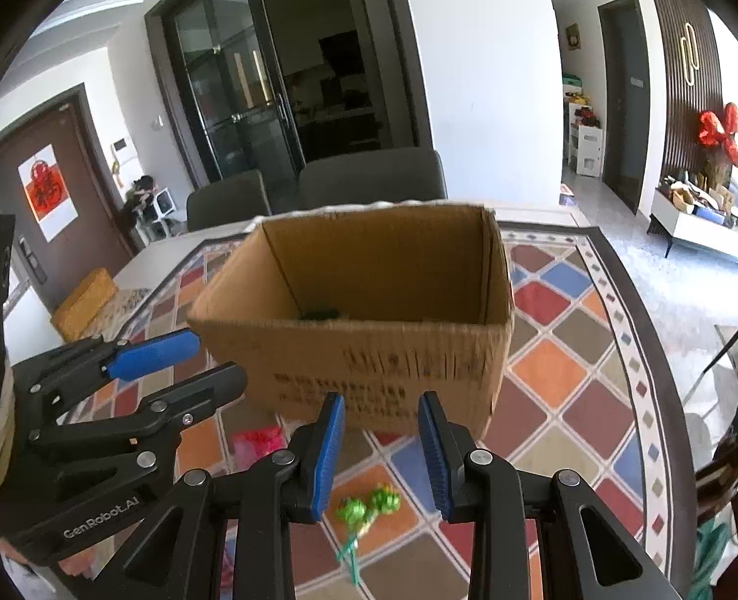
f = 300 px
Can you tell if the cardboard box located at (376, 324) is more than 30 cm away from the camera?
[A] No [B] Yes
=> [A]
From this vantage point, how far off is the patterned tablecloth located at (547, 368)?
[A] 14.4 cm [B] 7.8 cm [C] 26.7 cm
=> [C]
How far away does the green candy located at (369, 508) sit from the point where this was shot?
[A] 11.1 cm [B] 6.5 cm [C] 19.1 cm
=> [C]
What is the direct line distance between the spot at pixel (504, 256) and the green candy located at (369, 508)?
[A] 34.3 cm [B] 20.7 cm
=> [B]
